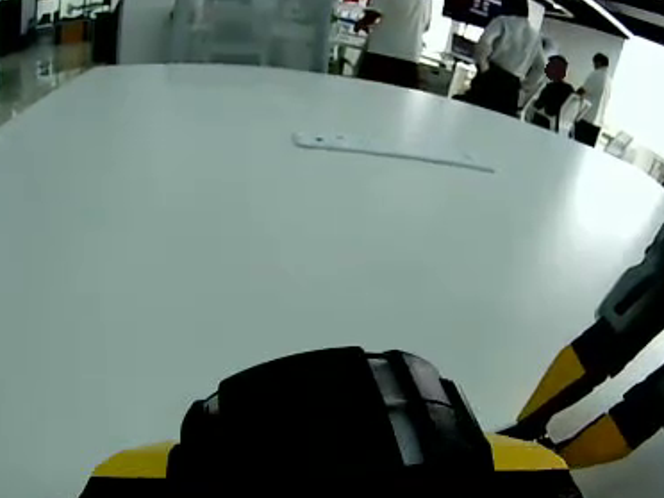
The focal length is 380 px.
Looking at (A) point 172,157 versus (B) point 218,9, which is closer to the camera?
(A) point 172,157

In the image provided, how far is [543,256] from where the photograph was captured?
32.1 cm

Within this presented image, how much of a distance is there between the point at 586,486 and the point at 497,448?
11.8cm

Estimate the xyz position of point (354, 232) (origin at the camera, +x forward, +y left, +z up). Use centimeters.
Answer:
(28.7, -1.7, 1.2)

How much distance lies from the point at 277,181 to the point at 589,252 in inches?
13.66

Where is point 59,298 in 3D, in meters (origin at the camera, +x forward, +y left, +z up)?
(0.176, 0.158, -0.027)

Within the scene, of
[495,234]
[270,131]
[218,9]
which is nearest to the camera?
[495,234]

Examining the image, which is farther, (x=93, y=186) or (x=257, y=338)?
(x=93, y=186)

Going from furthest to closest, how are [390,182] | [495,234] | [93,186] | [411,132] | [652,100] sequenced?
[652,100]
[411,132]
[390,182]
[495,234]
[93,186]

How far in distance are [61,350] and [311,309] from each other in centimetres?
14.1

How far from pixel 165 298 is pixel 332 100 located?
0.539 metres

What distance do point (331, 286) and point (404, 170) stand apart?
0.769 feet

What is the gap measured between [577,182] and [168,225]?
0.679 metres

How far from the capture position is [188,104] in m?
0.494

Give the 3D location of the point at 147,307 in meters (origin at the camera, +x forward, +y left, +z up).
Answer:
(0.188, 0.101, -0.031)

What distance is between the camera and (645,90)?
397.4 cm

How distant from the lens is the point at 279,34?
3.229ft

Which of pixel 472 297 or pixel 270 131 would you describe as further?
pixel 270 131

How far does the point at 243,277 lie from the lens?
22.4 cm

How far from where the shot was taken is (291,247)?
0.257m

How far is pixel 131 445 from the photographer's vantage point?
0.410 feet

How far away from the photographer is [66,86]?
54.4 centimetres

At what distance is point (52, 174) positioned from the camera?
0.283 meters
